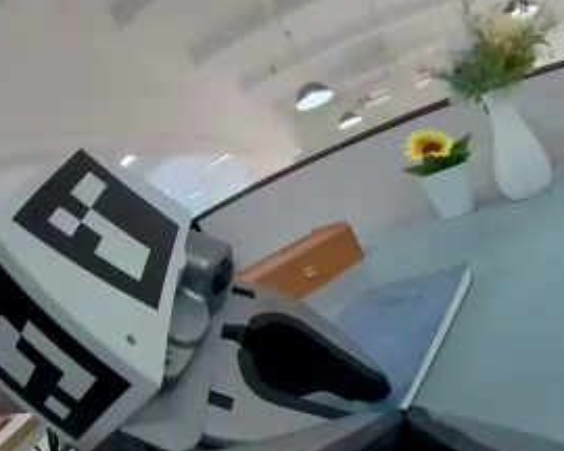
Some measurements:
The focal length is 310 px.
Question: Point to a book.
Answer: x=402, y=307

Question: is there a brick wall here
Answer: No

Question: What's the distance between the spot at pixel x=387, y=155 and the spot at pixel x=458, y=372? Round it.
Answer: approx 27 in

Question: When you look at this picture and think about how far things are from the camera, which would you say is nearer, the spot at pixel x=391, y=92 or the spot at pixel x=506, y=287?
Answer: The spot at pixel x=506, y=287 is nearer.

